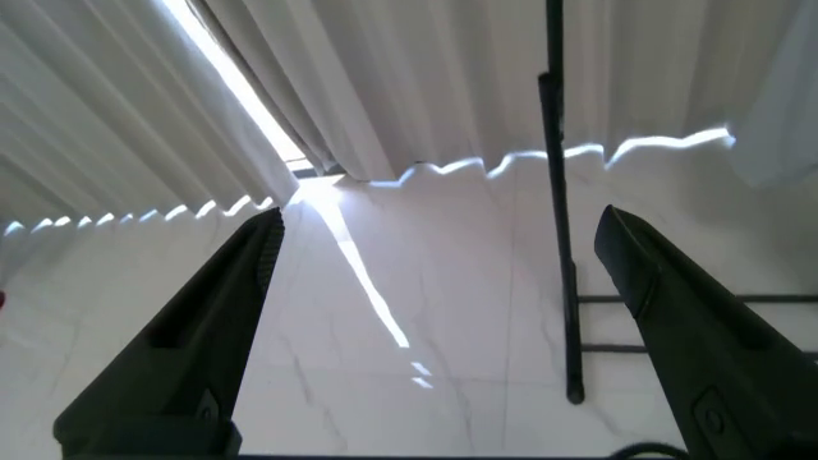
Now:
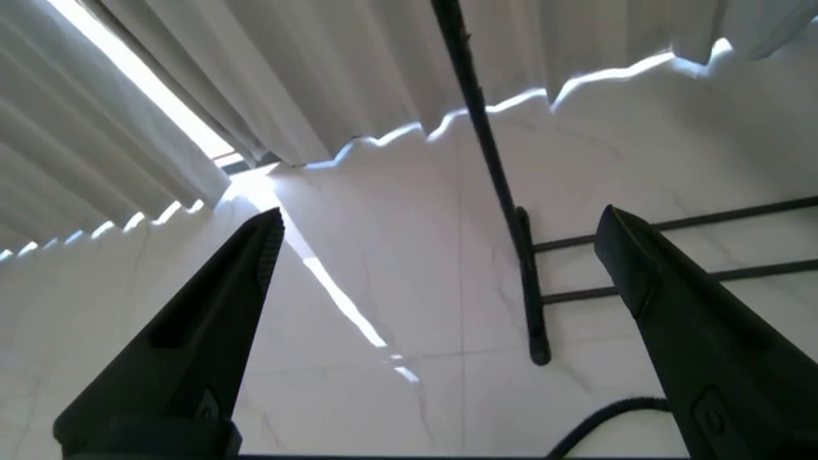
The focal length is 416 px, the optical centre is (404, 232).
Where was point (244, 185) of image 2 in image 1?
[310, 191]
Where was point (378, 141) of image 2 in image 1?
[441, 169]
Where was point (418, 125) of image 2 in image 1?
[480, 161]
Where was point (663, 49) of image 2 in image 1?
[718, 125]
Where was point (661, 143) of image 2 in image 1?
[705, 218]
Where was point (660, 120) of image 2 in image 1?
[706, 195]
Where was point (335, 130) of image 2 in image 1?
[402, 153]
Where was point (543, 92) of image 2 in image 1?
[600, 149]
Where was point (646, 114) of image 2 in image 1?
[694, 187]
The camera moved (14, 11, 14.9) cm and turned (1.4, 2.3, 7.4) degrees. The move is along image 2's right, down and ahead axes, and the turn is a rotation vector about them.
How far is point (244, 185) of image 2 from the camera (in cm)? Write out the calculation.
Match in image 1: (310, 191)
Lens distortion: small
Without the rotation = (310, 191) rotated by (-1.4, -2.3, -7.4) degrees = (289, 214)
Shift in x = 289 - 244 = 45 px
Pixels from centre = 289 - 404 = -115 px
Depth = (focal length * move right - pixels from centre * move ahead) / shift = (416 * 14 - (-115) * 14.9) / 45 = (5824 - (-1713.5)) / 45 = 7537.5 / 45 = 167.5 cm
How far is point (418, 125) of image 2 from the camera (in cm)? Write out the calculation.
Match in image 1: (480, 161)
Lens distortion: small
Without the rotation = (480, 161) rotated by (-1.4, -2.3, -7.4) degrees = (454, 164)
Shift in y = 164 - 125 = 39 px
Pixels from centre = 164 - 232 = -68 px
Depth = (focal length * move down - pixels from centre * move ahead) / shift = (416 * 11 - (-68) * 14.9) / 39 = (4576 - (-1013.2)) / 39 = 5589.2 / 39 = 143.3 cm
